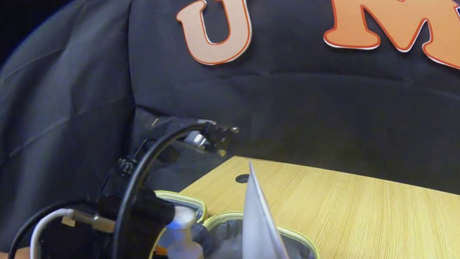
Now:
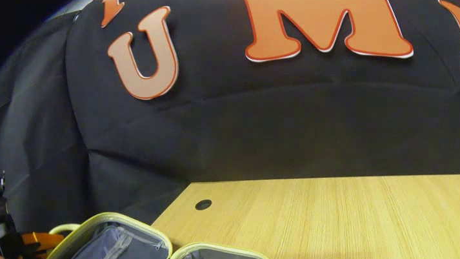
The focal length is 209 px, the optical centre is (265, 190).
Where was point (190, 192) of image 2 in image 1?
[231, 164]
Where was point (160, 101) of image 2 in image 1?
[224, 68]
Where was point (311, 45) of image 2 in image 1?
[390, 43]
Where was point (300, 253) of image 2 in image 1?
[339, 246]
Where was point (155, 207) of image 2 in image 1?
[192, 172]
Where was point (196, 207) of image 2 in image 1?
[236, 179]
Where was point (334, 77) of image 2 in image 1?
[407, 77]
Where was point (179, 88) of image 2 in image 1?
[247, 58]
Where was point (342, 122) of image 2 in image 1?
[405, 123]
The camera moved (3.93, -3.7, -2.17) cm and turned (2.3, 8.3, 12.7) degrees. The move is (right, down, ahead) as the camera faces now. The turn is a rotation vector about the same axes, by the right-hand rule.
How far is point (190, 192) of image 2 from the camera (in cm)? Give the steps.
Same point in image 1: (231, 164)
Lens distortion: small
With the camera's turn undone = (231, 164) rotated by (-2.3, -8.3, -12.7) degrees = (195, 183)
Parallax in y = 183 - 192 = -9 px, too small to triangulate
Estimated depth: about 70.5 cm
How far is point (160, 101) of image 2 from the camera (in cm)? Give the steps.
Same point in image 1: (224, 68)
Lens distortion: too large to triangulate
Estimated depth: about 49.5 cm
